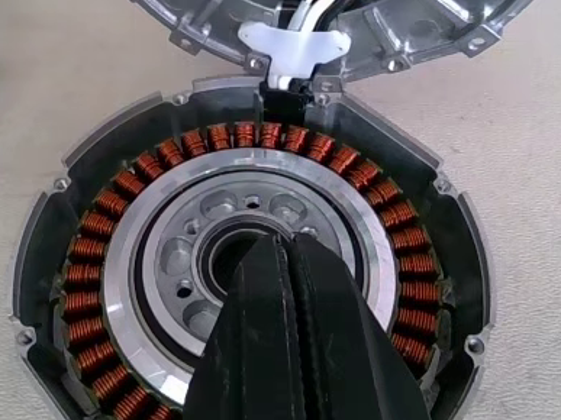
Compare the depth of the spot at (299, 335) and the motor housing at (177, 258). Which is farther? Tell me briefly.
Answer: The motor housing at (177, 258), by depth.
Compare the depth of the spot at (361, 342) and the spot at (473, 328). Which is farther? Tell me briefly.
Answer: The spot at (473, 328), by depth.
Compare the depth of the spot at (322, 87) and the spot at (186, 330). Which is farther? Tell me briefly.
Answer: The spot at (322, 87), by depth.
